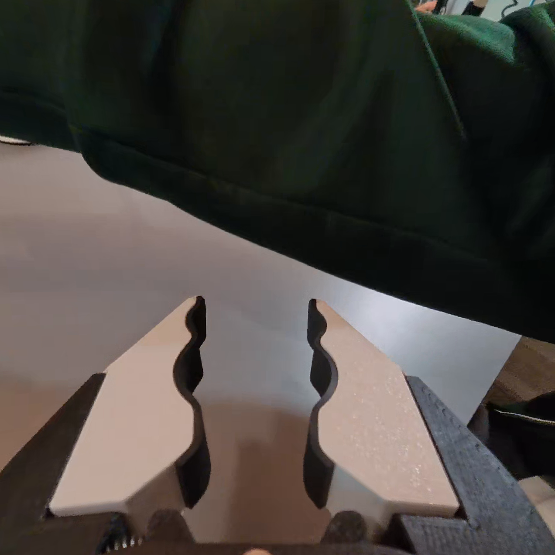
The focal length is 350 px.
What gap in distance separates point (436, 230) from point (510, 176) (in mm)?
30

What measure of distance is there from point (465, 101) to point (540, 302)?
0.251 ft

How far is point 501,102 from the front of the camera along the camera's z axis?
0.13 meters

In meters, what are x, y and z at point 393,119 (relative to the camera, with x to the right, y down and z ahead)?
(0.035, -0.047, 0.121)

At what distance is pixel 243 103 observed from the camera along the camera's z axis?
0.410 ft

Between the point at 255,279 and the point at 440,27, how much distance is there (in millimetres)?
200

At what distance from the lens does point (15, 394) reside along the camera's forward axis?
0.565 feet

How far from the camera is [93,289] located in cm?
24.7

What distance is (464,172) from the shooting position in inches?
5.22

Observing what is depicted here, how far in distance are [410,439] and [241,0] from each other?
132 millimetres

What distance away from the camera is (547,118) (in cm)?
13.2

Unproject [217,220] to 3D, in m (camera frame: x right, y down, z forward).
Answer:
(-0.025, -0.021, 0.145)

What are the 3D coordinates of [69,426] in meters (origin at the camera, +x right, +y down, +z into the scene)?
(-0.046, 0.033, 0.071)

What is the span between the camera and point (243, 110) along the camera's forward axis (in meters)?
0.13

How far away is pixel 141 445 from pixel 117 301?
196 millimetres

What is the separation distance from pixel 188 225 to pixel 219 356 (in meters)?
0.16

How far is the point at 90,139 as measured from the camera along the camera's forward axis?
0.15m

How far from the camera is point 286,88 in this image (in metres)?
0.12
